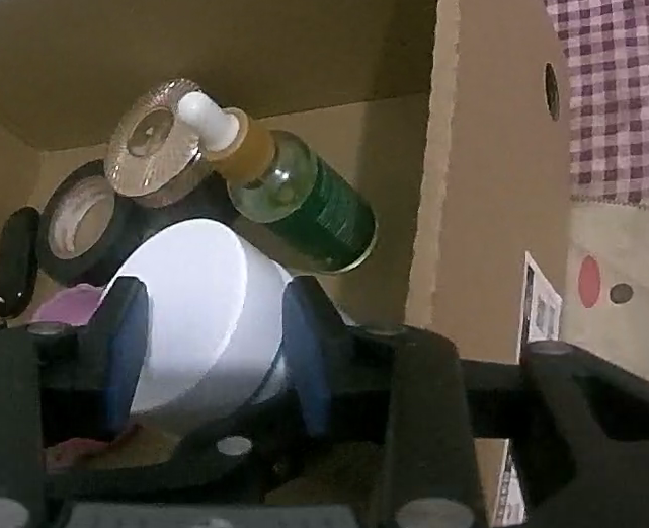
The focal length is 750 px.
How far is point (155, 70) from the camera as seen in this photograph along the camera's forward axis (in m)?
0.333

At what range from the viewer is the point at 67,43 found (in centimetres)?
32.6

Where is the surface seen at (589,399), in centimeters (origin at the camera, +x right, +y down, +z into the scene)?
(3.3, 1.7, 8.8)

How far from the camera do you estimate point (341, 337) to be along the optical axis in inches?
4.33

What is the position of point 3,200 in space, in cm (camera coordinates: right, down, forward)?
(-18.6, -3.4, 41.3)

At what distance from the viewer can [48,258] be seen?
0.371 meters

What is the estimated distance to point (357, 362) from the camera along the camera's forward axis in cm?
10.5

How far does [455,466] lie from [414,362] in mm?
25

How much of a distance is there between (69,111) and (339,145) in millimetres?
157

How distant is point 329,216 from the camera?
271 millimetres

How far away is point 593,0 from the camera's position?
0.982ft

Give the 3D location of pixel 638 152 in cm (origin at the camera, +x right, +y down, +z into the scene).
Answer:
(11.8, -3.7, 26.4)

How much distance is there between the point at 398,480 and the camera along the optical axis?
0.226ft

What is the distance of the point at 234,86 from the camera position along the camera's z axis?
0.331 m
